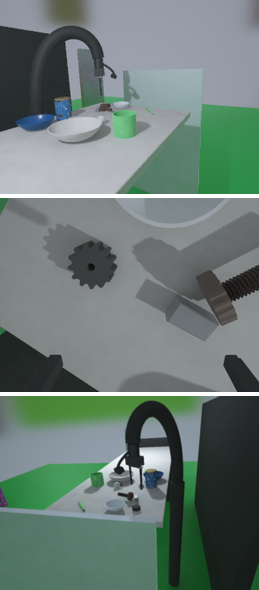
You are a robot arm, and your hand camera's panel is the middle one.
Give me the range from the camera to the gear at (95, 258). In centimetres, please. That's 17.1 cm.
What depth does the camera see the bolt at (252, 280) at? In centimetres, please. 15.3 cm or so.
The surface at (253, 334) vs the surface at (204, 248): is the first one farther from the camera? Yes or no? Yes
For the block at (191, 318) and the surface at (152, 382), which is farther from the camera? The surface at (152, 382) is farther.
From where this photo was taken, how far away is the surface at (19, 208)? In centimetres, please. Close to 18.1 cm.
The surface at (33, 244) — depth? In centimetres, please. Somewhere near 19.2 cm.
